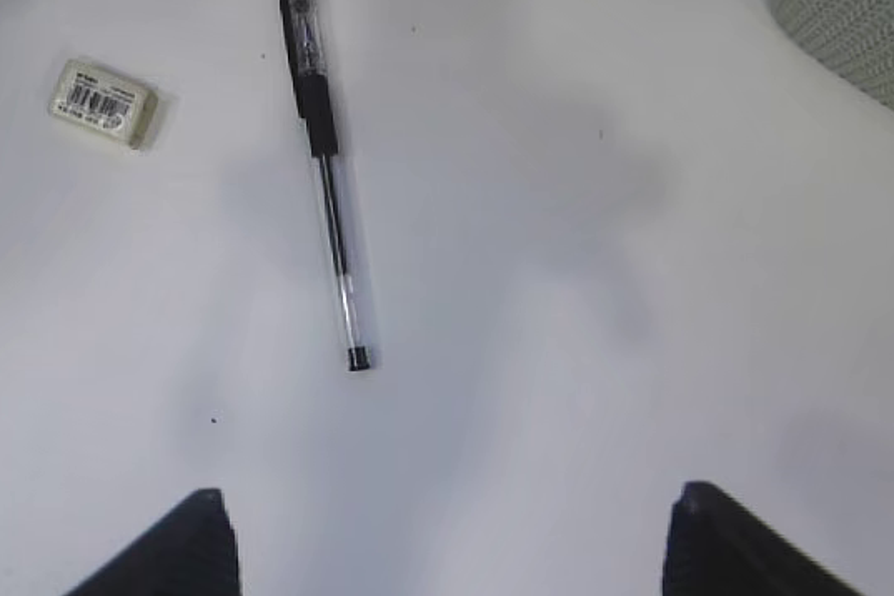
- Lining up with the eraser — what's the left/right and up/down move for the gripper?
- 12 centimetres to the left / 3 centimetres up
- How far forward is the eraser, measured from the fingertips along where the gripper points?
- Approximately 22 centimetres
